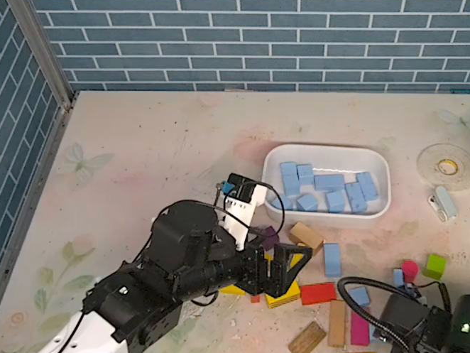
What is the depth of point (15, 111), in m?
1.066
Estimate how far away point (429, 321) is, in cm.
62.9
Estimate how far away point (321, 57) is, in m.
1.186
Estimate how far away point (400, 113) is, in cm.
120.8
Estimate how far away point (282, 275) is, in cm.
65.3
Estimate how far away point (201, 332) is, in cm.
88.4
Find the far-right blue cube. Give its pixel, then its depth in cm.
(336, 201), 102.9 cm
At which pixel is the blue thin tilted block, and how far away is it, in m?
(357, 202), 1.034 m
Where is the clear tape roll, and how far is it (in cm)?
(451, 167), 110.0 cm
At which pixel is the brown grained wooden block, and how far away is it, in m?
(306, 341), 0.857 m
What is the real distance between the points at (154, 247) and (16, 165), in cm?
64.6
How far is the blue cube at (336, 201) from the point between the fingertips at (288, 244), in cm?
29.4
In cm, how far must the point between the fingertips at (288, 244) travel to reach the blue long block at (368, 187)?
34.8
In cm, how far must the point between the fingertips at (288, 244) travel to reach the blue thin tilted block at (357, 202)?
31.3
